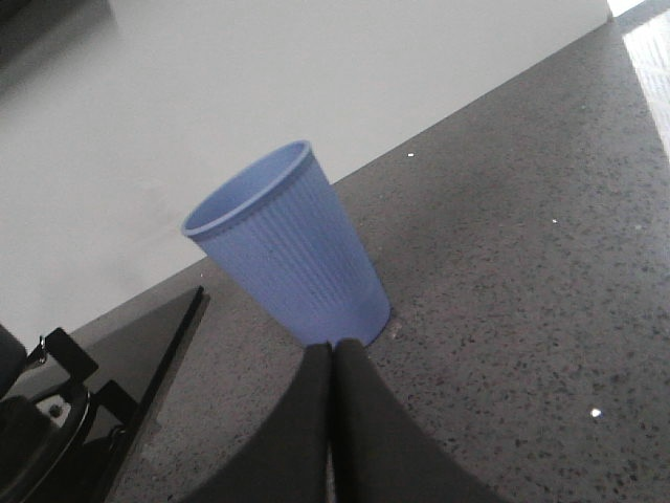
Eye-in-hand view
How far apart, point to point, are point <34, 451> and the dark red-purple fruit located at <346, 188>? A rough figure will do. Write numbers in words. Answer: dark red-purple fruit not visible
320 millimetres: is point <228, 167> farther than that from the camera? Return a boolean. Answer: true
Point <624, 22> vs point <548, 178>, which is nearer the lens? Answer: point <548, 178>
